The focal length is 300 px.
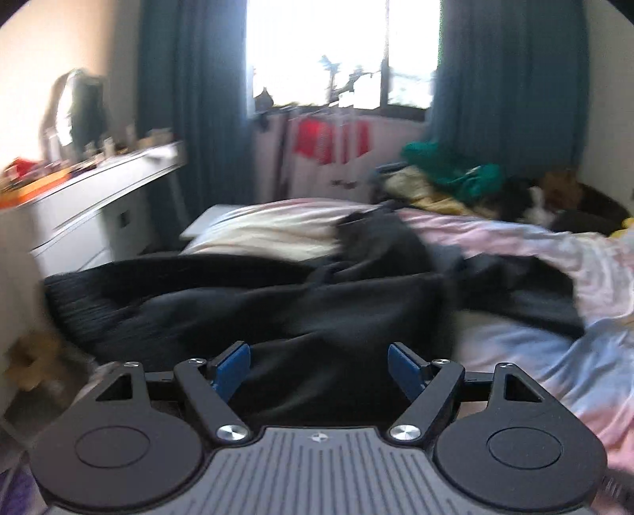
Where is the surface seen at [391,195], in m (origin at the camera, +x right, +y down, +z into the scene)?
(0.385, -0.450, 1.536)

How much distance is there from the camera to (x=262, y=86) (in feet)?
5.521

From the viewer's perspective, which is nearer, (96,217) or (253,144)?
(96,217)

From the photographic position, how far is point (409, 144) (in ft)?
5.054

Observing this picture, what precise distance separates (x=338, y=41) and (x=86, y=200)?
1.757 metres

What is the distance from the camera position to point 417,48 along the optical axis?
146.9 centimetres

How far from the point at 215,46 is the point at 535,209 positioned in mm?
2101

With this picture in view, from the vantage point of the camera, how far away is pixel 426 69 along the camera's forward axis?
1543 millimetres

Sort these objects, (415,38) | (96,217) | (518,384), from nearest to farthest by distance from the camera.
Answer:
(518,384) < (96,217) < (415,38)

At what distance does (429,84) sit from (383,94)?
13.16 inches

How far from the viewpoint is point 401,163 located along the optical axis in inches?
62.43

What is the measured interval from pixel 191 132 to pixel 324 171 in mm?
974

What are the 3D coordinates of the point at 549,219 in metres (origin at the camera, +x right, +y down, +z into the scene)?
(1.182, -0.305, 1.174)

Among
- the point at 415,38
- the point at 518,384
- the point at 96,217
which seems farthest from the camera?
the point at 415,38

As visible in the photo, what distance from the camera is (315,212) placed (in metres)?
0.635

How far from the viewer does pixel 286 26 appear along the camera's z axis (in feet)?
4.728

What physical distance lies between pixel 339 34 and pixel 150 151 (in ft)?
4.611

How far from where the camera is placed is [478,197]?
1.366 meters

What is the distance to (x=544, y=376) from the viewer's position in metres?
0.291

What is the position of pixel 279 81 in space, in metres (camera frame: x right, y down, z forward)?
(-0.272, -1.322, 1.667)

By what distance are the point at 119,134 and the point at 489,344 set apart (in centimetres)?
209.7

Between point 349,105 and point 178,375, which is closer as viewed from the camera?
point 178,375
